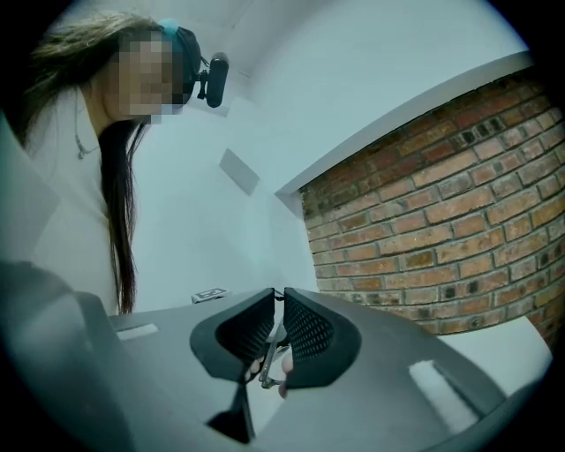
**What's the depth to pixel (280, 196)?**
roughly 653 mm

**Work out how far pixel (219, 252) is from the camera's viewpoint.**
roughly 543 mm

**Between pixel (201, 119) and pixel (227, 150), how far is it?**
roughly 456 mm

